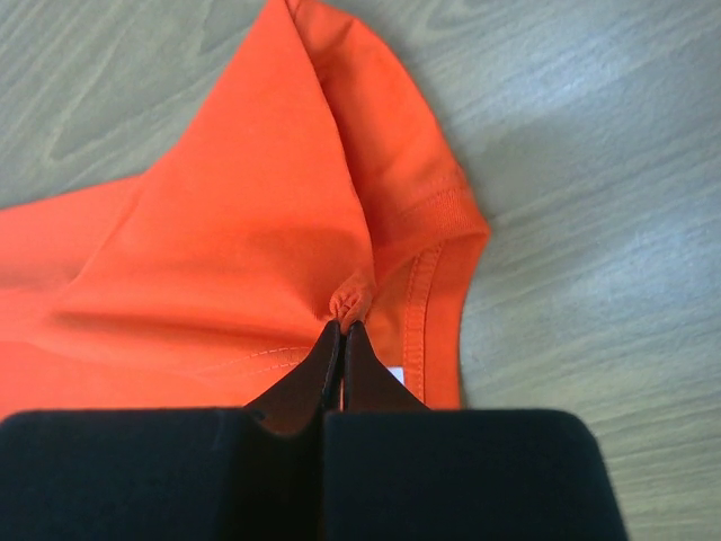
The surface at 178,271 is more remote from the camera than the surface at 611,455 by 37 mm.
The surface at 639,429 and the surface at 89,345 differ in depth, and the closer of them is the surface at 639,429.
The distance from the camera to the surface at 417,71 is 195 mm.
